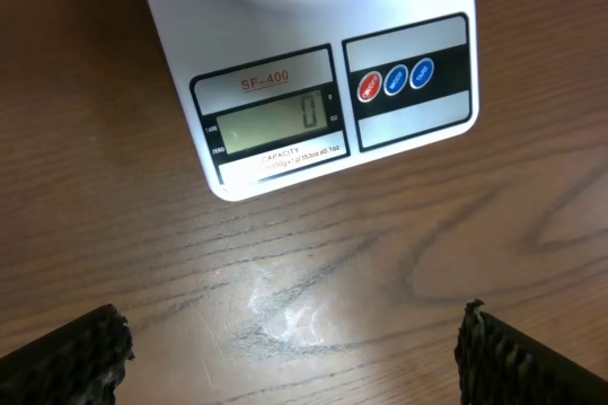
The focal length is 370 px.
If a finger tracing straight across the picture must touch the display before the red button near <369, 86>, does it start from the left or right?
left

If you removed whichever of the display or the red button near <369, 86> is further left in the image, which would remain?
the red button

